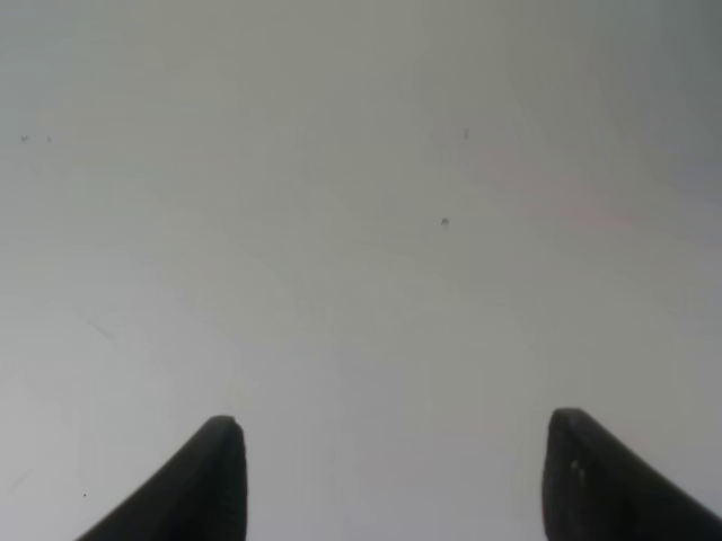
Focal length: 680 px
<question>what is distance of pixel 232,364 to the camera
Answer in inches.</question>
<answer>10.1 in</answer>
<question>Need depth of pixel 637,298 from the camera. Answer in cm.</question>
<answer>24.0 cm</answer>
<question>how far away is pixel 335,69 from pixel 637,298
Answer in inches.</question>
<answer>5.2 in</answer>
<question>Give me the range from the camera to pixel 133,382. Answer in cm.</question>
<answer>26.0 cm</answer>
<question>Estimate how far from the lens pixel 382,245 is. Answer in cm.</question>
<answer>24.3 cm</answer>
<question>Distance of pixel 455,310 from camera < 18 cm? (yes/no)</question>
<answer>no</answer>
